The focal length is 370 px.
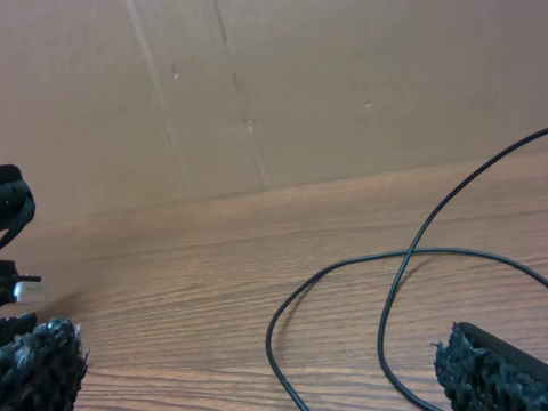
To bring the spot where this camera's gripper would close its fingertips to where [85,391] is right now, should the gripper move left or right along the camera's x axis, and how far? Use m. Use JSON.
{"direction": "left", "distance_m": 0.174}

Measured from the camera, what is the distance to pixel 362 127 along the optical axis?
585 mm

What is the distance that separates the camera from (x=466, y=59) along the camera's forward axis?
51.7 cm

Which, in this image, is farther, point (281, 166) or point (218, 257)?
point (281, 166)

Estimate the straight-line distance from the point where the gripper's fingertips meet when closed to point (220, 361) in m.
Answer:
0.27

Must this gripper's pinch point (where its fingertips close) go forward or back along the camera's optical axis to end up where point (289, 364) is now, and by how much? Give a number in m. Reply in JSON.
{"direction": "forward", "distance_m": 0.220}

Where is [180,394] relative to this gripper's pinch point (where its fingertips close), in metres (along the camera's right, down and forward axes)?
(-0.078, 0.126, 0.218)

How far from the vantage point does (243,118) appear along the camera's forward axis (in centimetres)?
61.2

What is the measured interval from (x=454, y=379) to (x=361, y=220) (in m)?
0.41

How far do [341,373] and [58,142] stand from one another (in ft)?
2.16

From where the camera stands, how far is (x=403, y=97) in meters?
0.55

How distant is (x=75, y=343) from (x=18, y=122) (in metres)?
0.76

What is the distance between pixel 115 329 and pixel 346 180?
0.40 metres

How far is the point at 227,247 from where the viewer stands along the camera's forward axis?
51.4cm

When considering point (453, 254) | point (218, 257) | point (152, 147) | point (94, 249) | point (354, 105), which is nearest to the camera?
point (453, 254)

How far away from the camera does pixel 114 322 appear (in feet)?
1.39

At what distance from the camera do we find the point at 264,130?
0.61 metres

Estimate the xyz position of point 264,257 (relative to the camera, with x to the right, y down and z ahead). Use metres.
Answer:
(-0.012, 0.065, 0.468)

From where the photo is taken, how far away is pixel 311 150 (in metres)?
0.62

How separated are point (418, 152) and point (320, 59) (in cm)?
21.0

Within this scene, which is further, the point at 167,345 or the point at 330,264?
the point at 330,264

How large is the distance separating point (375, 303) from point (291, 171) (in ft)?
1.07

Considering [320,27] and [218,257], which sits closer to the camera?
[218,257]

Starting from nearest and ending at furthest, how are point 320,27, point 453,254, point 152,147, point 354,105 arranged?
point 453,254
point 320,27
point 354,105
point 152,147

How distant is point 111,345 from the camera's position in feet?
1.27

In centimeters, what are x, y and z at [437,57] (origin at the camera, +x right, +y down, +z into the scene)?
(23.1, -20.9, 52.2)

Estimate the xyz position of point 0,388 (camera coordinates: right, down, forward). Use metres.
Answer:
(-0.049, 0.033, 0.065)
